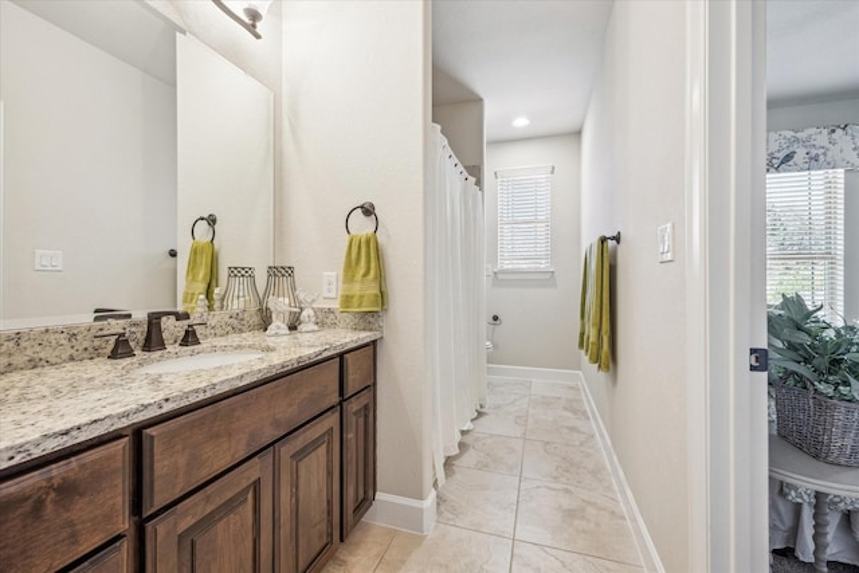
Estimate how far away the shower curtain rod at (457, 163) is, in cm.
241.3
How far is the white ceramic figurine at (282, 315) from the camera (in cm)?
156.5
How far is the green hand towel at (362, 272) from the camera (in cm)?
154.3
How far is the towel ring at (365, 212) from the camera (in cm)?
160.9
